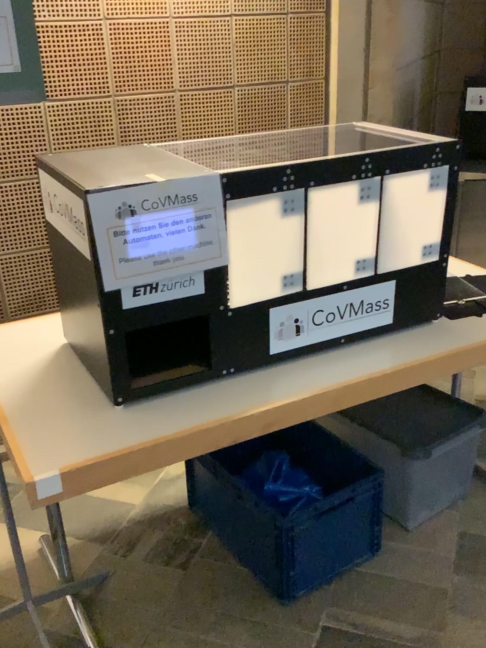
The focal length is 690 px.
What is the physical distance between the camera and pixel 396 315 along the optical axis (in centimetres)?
196

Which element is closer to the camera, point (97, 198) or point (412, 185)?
point (97, 198)

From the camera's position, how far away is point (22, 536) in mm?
2284

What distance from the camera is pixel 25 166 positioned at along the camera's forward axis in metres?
2.47

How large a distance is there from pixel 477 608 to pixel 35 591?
1282mm

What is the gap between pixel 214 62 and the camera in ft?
8.85

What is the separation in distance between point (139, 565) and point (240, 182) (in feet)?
4.20

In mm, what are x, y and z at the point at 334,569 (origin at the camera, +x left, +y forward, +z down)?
(-279, 2080, 748)

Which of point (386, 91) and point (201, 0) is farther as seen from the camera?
point (386, 91)

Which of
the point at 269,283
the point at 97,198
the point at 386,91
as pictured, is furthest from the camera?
the point at 386,91

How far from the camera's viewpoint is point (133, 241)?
150cm

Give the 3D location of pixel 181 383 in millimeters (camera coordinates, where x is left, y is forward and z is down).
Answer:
(152, 1720, 149)

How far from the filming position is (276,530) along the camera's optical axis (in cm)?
198

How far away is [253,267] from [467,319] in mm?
768

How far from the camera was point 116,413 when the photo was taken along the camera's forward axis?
5.32 ft

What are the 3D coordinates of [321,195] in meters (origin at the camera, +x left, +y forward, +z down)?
(-0.19, 1.69, -0.31)

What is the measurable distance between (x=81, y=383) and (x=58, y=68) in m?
1.25

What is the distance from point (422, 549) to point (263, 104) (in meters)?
1.82

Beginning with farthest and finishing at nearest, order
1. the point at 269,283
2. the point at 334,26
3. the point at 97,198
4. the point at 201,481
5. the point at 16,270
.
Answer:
the point at 334,26 > the point at 16,270 > the point at 201,481 > the point at 269,283 > the point at 97,198

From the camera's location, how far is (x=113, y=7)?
2450 millimetres

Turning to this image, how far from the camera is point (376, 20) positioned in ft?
9.83

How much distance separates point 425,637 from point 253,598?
1.66 feet
